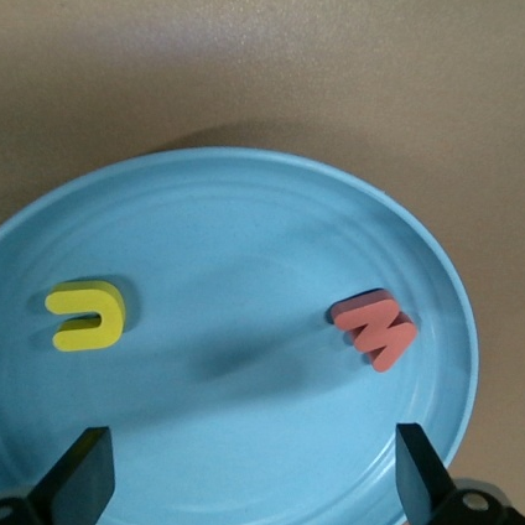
Query: Suppose I mirror this picture across its vertical axis. Would the yellow letter then appear on the right or left?
Result: right
Query: Hit the yellow letter sideways toward the farthest side edge of the frame. Which way is that, right or left?
Result: right
